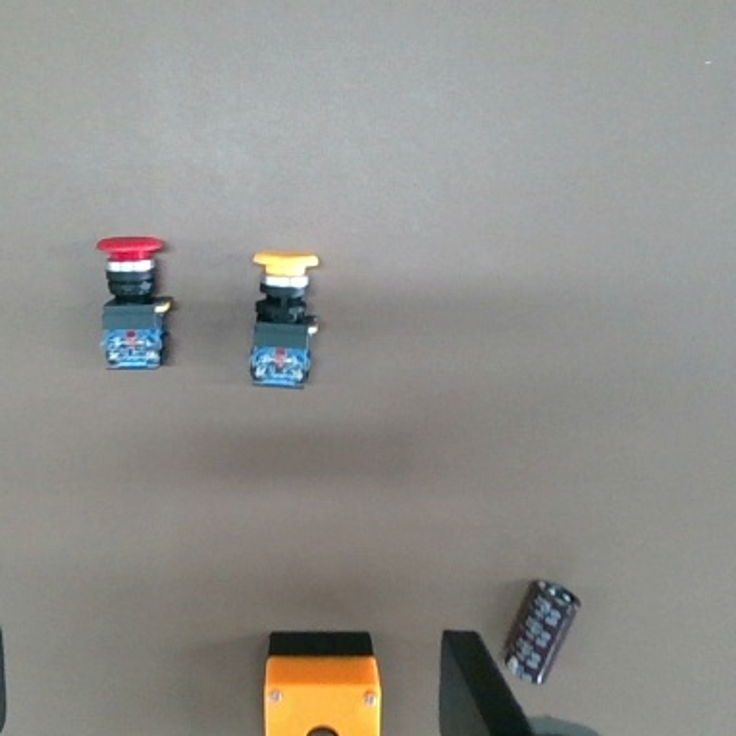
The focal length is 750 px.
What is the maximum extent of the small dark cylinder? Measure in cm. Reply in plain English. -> around 6.6 cm
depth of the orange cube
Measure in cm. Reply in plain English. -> Estimated at 46.3 cm.
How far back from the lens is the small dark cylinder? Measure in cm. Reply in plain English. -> Around 48.6 cm.
